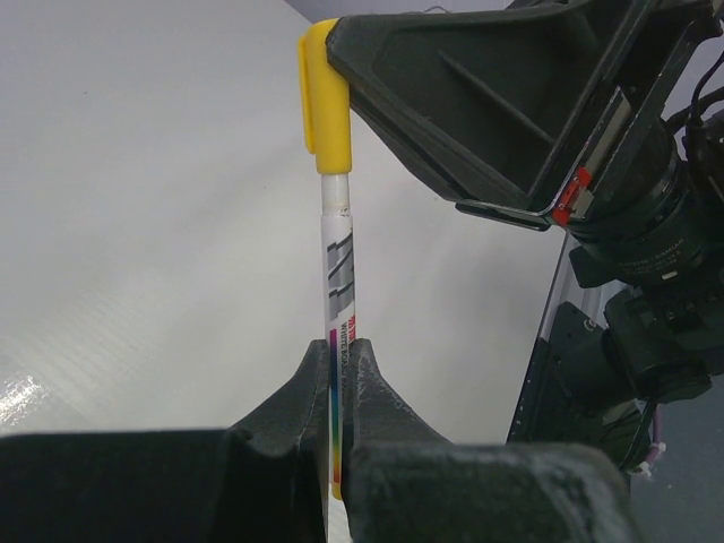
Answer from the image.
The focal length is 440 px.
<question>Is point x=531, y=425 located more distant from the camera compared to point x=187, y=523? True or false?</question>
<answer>True</answer>
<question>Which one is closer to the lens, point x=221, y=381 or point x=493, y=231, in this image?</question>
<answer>Point x=221, y=381</answer>
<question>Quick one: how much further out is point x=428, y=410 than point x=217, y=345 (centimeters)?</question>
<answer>About 4.9 centimeters</answer>
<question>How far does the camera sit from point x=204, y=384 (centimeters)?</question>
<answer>About 28.1 centimeters</answer>
